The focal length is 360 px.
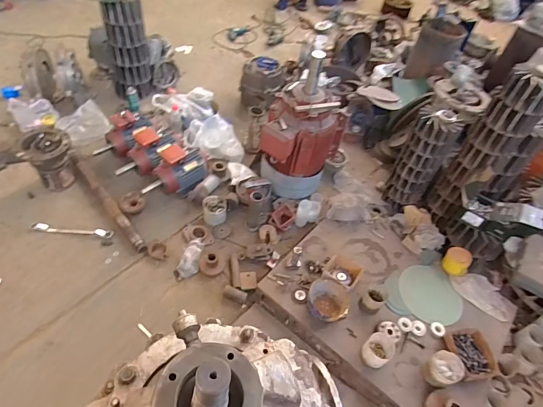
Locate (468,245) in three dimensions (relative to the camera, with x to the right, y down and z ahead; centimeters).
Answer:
(93.6, 19.9, 169.9)

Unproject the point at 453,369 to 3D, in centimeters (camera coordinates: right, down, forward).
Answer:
(67.9, 62.3, 133.8)

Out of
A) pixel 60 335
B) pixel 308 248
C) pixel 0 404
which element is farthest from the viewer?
pixel 308 248

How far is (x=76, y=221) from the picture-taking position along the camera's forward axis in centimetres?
176.8

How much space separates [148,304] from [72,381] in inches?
14.24

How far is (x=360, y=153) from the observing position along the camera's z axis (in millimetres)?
2315

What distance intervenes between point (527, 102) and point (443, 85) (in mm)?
789

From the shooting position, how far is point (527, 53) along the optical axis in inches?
87.46

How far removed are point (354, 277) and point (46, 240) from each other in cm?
141.4

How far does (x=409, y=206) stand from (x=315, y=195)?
21.03 inches

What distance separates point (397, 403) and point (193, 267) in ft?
3.257

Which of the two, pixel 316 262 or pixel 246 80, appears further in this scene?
pixel 246 80

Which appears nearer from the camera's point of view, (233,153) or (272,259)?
(272,259)

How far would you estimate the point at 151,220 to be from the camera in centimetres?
185.3

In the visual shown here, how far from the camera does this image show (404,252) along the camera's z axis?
1767 millimetres

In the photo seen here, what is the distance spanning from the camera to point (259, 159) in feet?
6.649

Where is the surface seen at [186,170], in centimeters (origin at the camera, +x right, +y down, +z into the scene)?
(-43.6, -16.6, 187.5)

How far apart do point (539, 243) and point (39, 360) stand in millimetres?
2164

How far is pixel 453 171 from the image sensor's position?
1769 millimetres

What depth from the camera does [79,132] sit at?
2147 millimetres

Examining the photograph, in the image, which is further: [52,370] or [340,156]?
[340,156]

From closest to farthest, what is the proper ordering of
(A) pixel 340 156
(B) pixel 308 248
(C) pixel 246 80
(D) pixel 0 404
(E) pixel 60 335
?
(D) pixel 0 404
(E) pixel 60 335
(B) pixel 308 248
(A) pixel 340 156
(C) pixel 246 80

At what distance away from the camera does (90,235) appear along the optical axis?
1728mm
